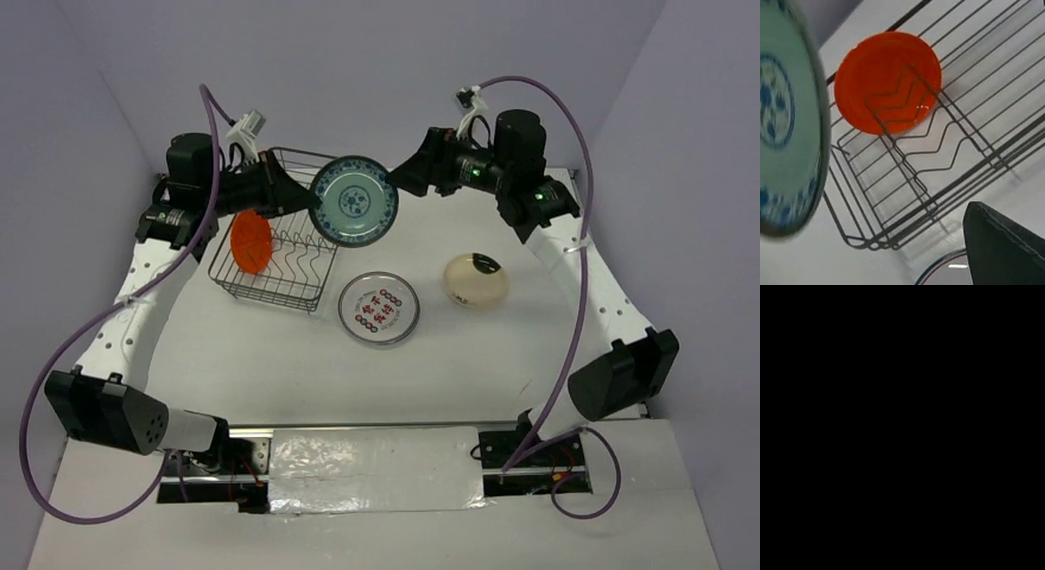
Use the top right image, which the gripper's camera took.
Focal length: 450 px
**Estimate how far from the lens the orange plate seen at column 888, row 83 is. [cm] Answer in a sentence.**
The orange plate seen at column 888, row 83 lies at roughly 62 centimeters from the camera.

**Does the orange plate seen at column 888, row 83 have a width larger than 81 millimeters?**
Yes.

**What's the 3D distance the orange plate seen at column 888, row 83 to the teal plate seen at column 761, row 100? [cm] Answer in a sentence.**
Measured in 3D, the distance from the orange plate seen at column 888, row 83 to the teal plate seen at column 761, row 100 is 37 centimeters.

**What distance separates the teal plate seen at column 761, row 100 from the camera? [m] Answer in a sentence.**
The teal plate seen at column 761, row 100 is at a depth of 0.27 meters.

